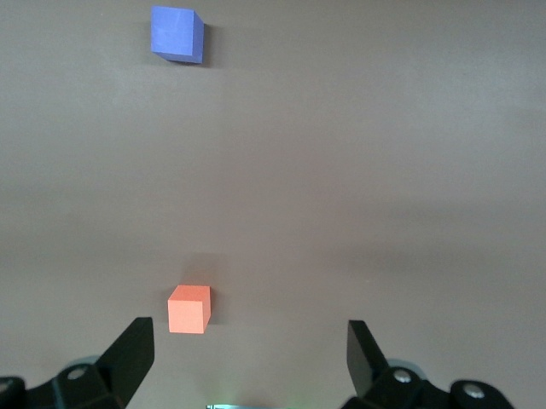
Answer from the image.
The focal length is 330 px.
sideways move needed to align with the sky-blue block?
left by 0.123 m
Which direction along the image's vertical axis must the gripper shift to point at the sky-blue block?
up
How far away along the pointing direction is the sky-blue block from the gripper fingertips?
~0.329 m
